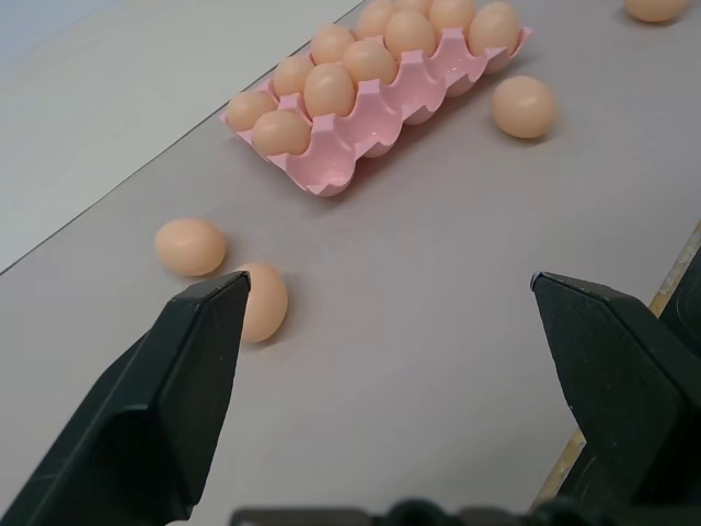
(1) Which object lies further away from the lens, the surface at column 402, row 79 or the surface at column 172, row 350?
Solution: The surface at column 402, row 79.
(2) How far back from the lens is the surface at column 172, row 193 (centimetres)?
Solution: 34.9 cm.
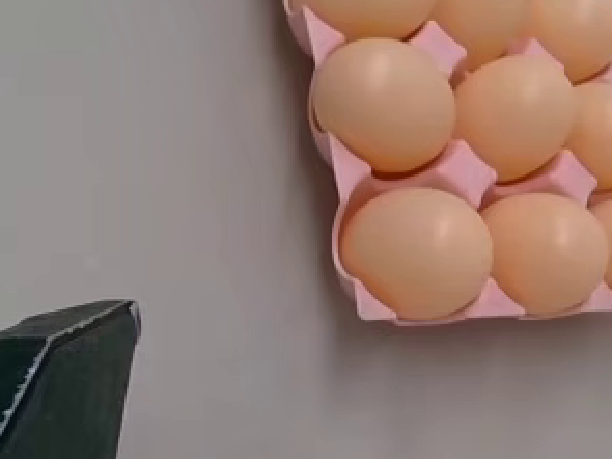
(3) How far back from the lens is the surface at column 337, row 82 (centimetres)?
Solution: 24.6 cm.
